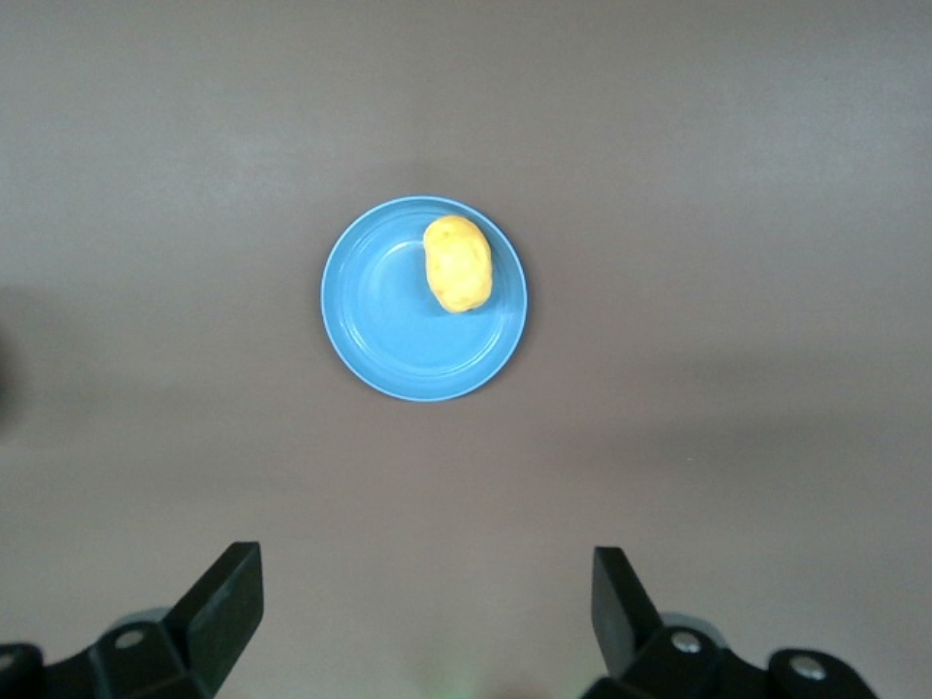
**Thinking about the actual objects, which is larger, the blue plate at column 415, row 350 or the potato at column 457, row 254?**
The blue plate

**If the blue plate at column 415, row 350 marks the destination, how far should the potato at column 457, row 254 travel left/right, up/down and forward/back as the camera sees it? Give it in m.**
0.044 m to the left, then 0.086 m down, then 0.067 m forward

